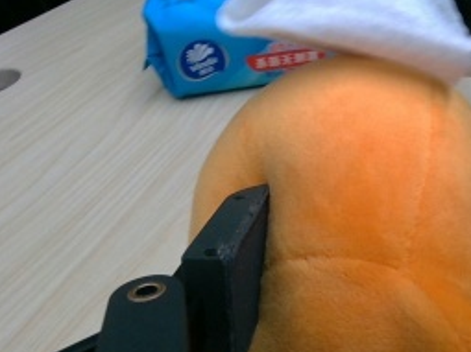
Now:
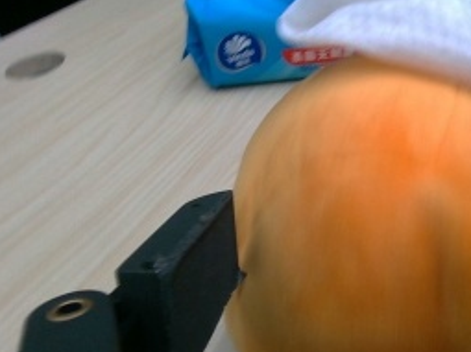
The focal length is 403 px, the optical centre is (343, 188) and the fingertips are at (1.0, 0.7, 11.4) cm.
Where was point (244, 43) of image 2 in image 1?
[206, 51]
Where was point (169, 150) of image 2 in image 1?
[133, 162]
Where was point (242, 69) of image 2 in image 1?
[206, 77]
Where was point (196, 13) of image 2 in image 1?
[155, 23]
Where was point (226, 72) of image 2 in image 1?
[189, 81]
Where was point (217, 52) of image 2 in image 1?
[178, 61]
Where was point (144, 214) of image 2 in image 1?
[109, 228]
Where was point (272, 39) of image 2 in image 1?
[234, 46]
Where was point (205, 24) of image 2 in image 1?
[165, 34]
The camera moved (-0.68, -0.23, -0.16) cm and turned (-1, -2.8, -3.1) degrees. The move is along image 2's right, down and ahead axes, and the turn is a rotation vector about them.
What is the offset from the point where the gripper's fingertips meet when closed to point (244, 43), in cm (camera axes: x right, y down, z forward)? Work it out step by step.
Same point in image 1: (206, 51)
Lens distortion: small
With the camera's turn undone = (206, 51) rotated by (1, 2.8, 3.1) degrees = (235, 39)
Shift in x = 235 − 244 = -9 px, too small to triangulate
Depth by eye ≈ 29.3 cm
Right of the camera ≈ -7.2 cm
Down from the camera ≈ -10.7 cm
Offset = (right, down, depth) − fingertips = (-7.2, -10.7, 29.3) − (1.0, 0.7, 11.4) = (-8.2, -11.4, 17.9) cm
Between the fingers? no
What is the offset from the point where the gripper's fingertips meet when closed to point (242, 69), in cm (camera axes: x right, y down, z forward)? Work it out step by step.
Same point in image 1: (206, 77)
Lens distortion: small
With the camera's turn undone = (206, 77) rotated by (1, 2.8, 3.1) degrees = (233, 64)
Shift in x = 233 − 242 = -9 px, too small to triangulate
Depth by eye ≈ 30.5 cm
Right of the camera = (x − centre x) × depth / focal length = (242 − 343) × 30.5 / 403 = -7.6 cm
Down from the camera = (y − centre y) × depth / focal length = (69 − 188) × 30.5 / 403 = -9.0 cm
Offset = (right, down, depth) − fingertips = (-7.6, -9.0, 30.5) − (1.0, 0.7, 11.4) = (-8.6, -9.7, 19.1) cm
Between the fingers? no
